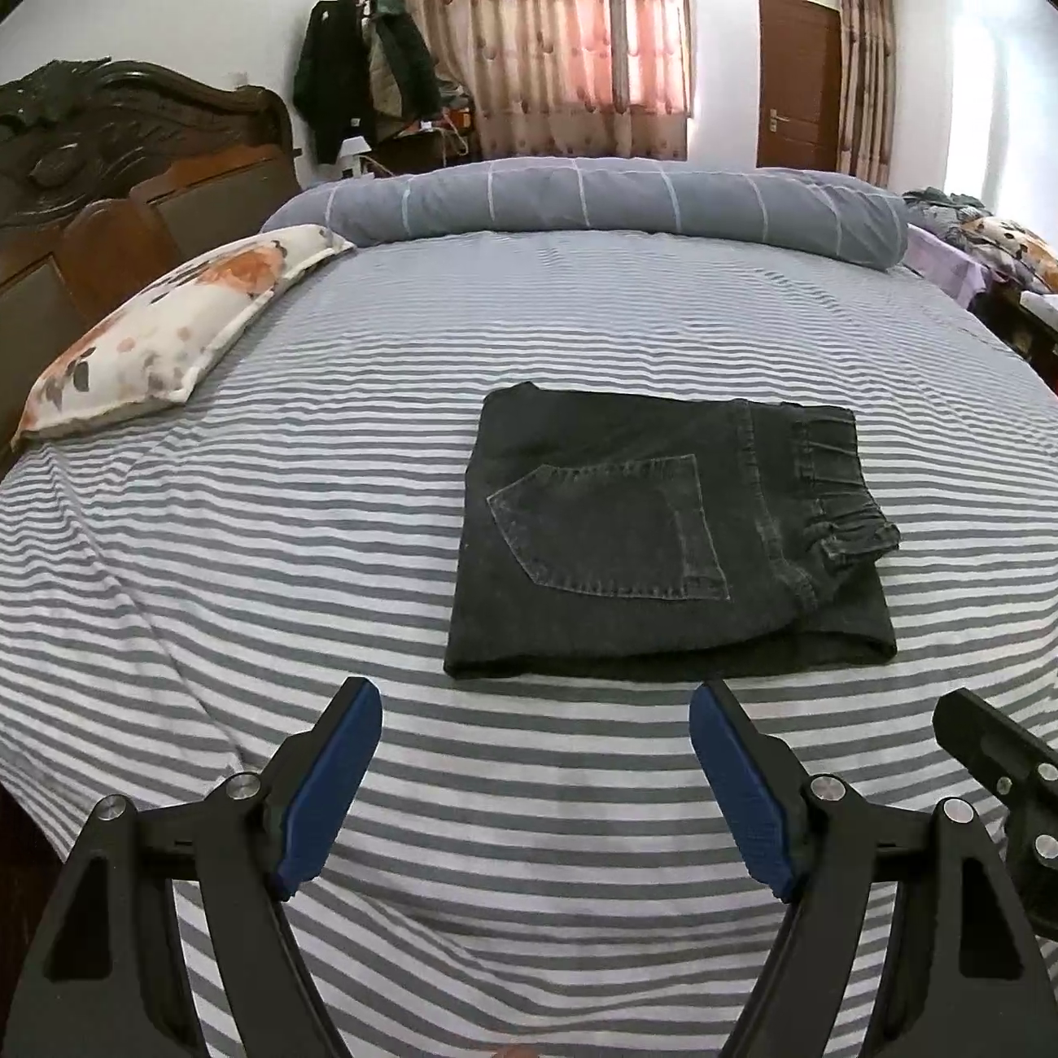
what depth is the floral pillow at column 148, row 354 at
Tell me briefly.
=> Maybe 0.421 metres.
Could you tell me the width of the back pocket? Answer in a sentence.
=> I'd put it at 0.127 metres.
How far is the grey-and-white striped sheet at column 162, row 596 from me, looking through this camera? Tell me briefly.
=> 0.289 metres or so.
Along the viewing direction, how far away is the back pocket? Tell me briefly.
=> Estimated at 0.302 metres.
